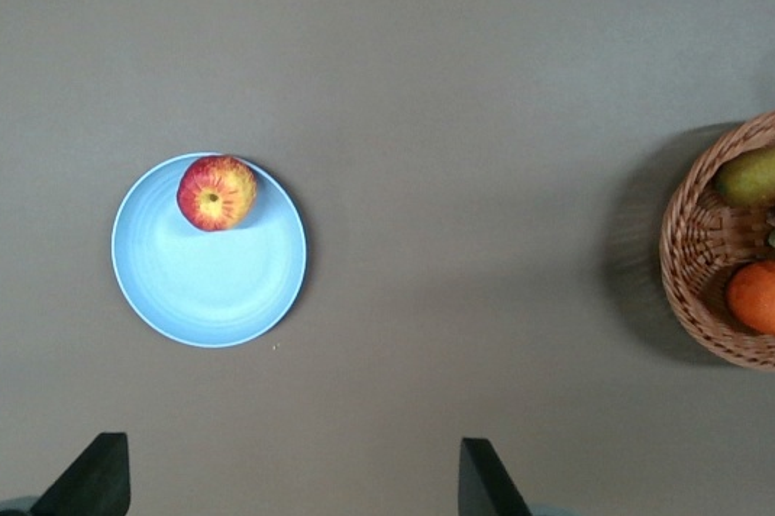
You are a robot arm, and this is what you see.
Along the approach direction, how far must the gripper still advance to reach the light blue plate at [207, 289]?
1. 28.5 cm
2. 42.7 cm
2
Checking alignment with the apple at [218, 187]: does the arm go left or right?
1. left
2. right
1
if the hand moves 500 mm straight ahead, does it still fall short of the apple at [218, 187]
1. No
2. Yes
1
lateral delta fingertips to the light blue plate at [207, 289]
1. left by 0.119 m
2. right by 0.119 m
1
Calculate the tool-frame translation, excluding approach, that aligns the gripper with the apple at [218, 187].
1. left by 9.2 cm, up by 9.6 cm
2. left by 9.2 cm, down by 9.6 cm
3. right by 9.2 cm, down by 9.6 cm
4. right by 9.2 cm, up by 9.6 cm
1
